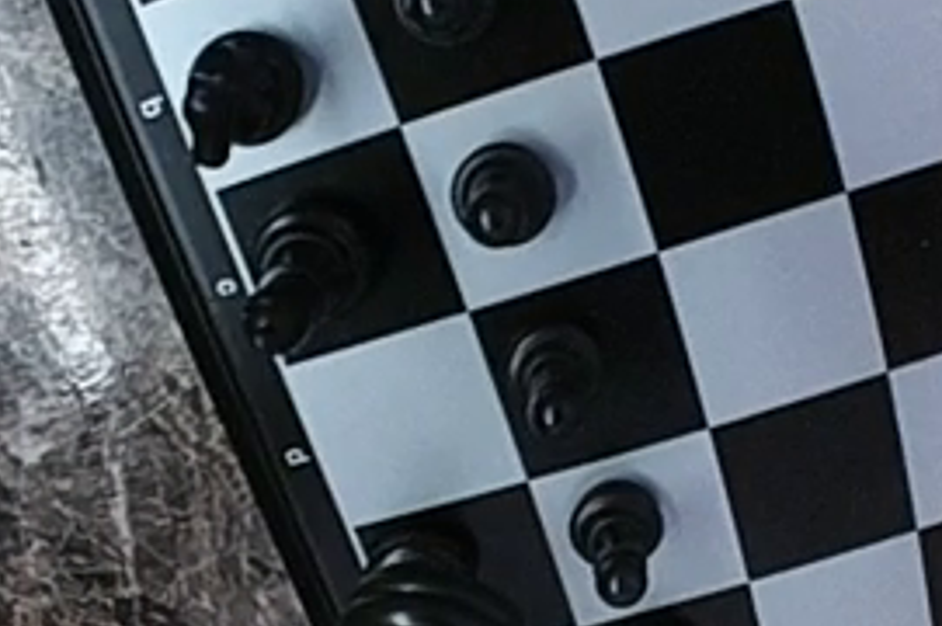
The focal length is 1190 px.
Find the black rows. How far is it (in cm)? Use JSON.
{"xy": [502, 193], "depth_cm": 17.4}
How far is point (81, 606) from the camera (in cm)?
24.0
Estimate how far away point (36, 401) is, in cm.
22.6
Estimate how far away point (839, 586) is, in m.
0.194
